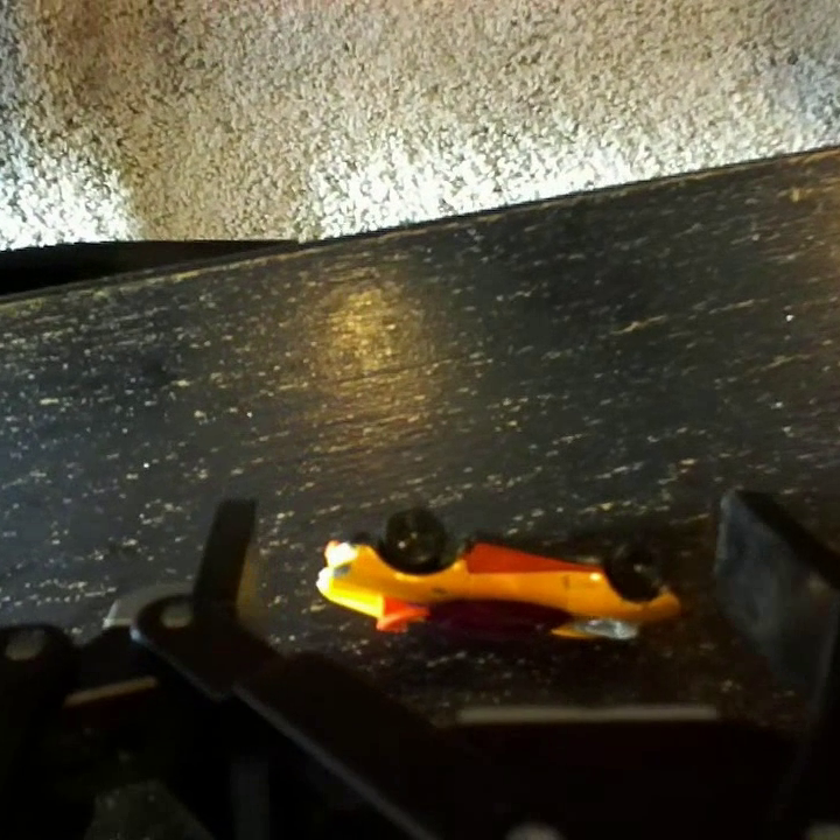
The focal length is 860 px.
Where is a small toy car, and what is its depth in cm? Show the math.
Pixel: (492, 590)
Opposite edges: (326, 566), (662, 581)
Span in the image = √((662 - 326)² + (581 - 566)²) = 336 px
Real span ≈ 6.9 cm
Distance = focal length · real span / span in the image = 860 · 6.9 / 336 = 17.7 cm
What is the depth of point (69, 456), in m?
0.200
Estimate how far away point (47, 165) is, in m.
0.689
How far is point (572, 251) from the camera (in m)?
0.225
